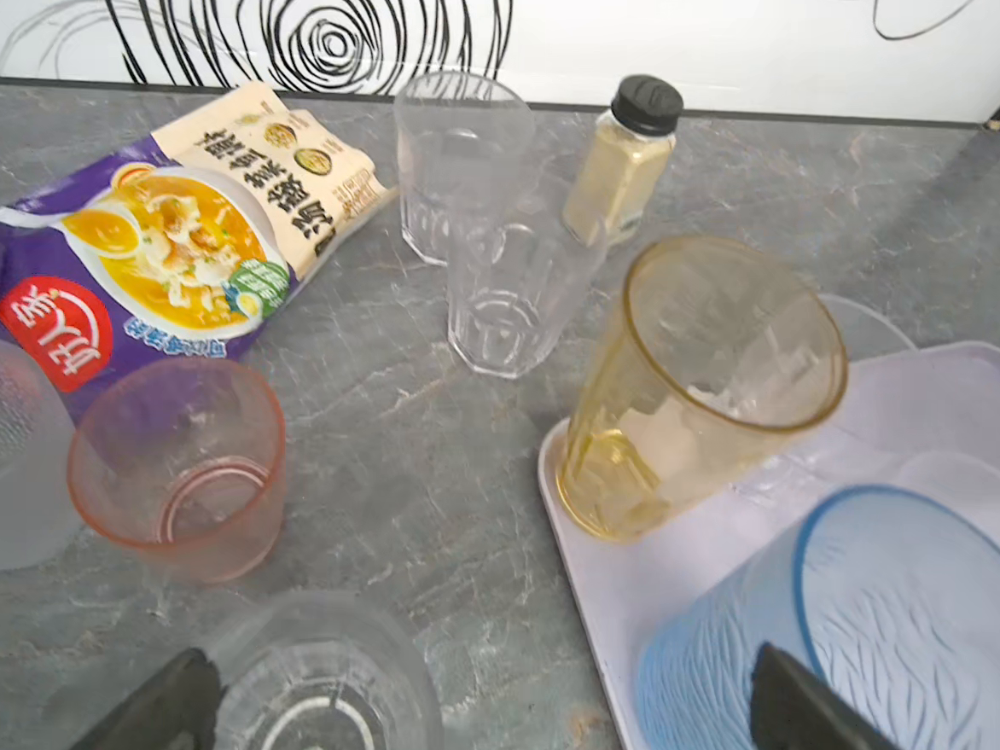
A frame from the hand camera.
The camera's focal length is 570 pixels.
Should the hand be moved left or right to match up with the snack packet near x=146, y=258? left
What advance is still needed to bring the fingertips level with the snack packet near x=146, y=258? 25.8 cm
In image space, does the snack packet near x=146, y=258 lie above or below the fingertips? above
